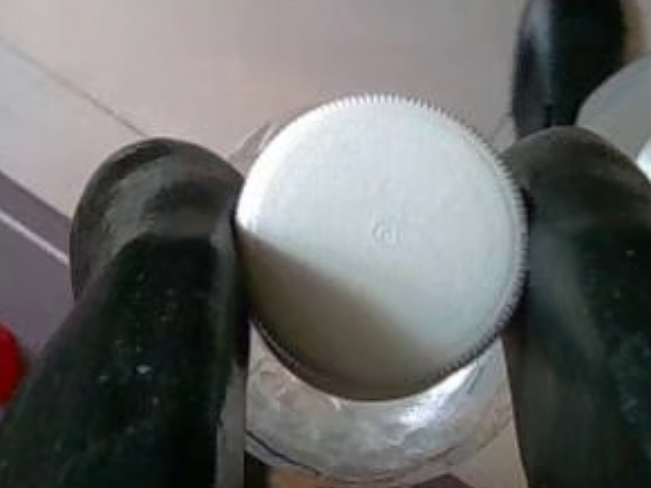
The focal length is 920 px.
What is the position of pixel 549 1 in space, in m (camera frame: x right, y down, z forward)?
(0.150, -0.163, 0.598)

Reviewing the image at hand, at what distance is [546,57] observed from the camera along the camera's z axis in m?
0.597

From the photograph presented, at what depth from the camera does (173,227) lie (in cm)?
7.6

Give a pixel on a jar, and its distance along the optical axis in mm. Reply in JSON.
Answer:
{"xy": [376, 379], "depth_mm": 82}

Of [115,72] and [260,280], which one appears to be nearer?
[260,280]

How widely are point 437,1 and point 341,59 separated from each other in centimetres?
7.9

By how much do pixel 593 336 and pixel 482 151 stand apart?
2.3 centimetres

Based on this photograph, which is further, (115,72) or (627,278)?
(115,72)

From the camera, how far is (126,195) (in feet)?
0.279

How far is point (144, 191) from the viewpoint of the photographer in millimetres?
84

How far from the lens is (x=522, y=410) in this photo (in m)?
0.088

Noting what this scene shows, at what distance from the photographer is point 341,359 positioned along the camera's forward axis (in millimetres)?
82

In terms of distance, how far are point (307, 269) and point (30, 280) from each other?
0.686 m

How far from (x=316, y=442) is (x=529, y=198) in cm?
4.6

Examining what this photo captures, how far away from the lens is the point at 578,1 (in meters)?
0.592

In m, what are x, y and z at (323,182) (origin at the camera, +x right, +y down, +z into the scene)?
(0.000, -0.006, 0.083)

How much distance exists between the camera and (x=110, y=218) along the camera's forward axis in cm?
8.2
